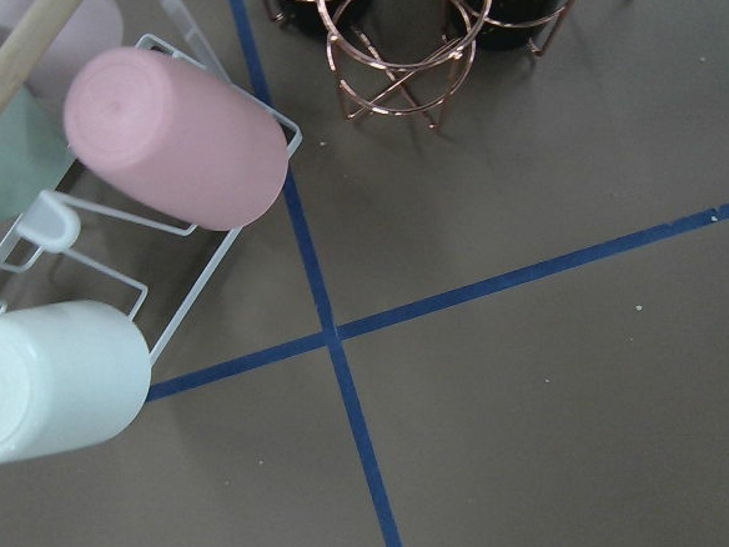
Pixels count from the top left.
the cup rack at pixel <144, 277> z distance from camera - 0.387 meters
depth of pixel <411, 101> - 0.393 meters
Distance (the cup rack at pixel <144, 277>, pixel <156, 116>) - 0.175 meters
